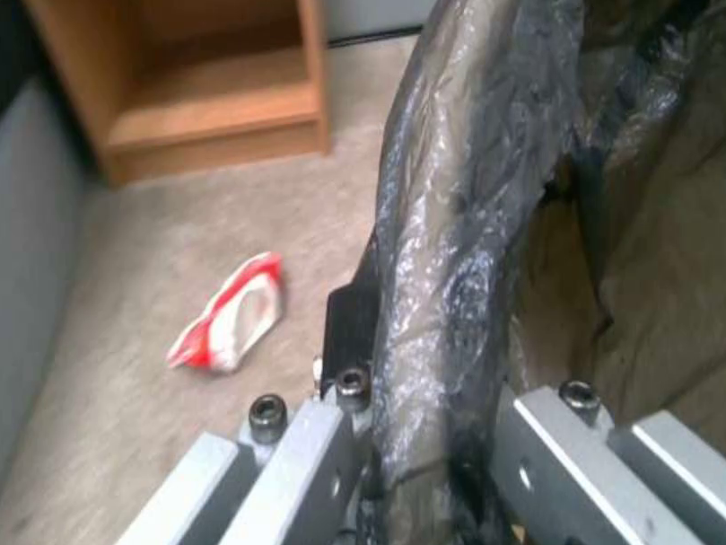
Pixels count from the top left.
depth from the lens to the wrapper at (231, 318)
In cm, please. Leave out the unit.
54.5
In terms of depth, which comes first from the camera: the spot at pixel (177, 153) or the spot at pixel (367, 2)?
spot at pixel (177, 153)
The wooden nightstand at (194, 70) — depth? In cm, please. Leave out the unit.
88.5
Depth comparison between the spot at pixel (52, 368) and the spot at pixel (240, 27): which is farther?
spot at pixel (240, 27)
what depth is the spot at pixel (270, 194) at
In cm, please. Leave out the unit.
75.1
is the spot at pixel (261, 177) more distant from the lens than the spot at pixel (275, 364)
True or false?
true
